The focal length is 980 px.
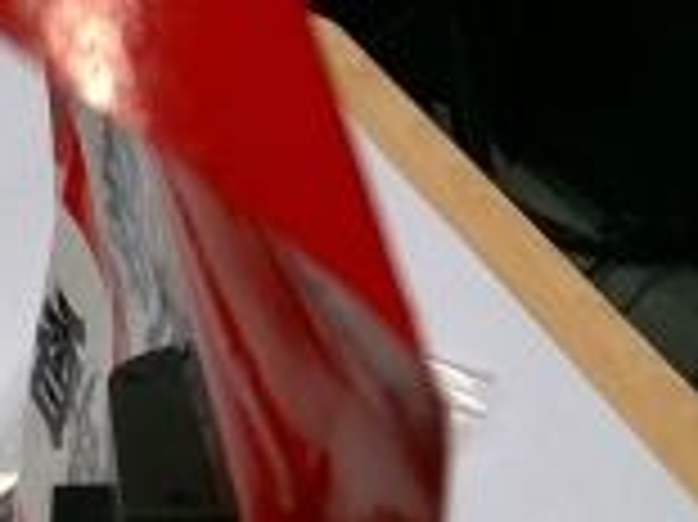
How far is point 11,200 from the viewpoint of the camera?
1.594ft

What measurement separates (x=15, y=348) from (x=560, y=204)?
1546 mm

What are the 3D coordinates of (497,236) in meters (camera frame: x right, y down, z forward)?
(0.081, -0.013, 0.605)

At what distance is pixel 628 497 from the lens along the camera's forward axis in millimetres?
452

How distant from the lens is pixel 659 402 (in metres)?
0.522

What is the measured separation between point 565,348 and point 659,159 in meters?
1.270

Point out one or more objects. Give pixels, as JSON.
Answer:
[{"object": "red pouch", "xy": [213, 204]}]

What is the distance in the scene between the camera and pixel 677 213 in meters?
1.748

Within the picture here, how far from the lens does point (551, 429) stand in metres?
0.471

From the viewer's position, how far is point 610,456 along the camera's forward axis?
468mm

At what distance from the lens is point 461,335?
50.5cm

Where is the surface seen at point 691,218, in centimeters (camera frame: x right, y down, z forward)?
(52.5, -6.1, 174.9)

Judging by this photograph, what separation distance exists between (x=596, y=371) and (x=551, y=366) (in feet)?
0.096

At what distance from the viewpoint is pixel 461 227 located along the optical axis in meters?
0.589
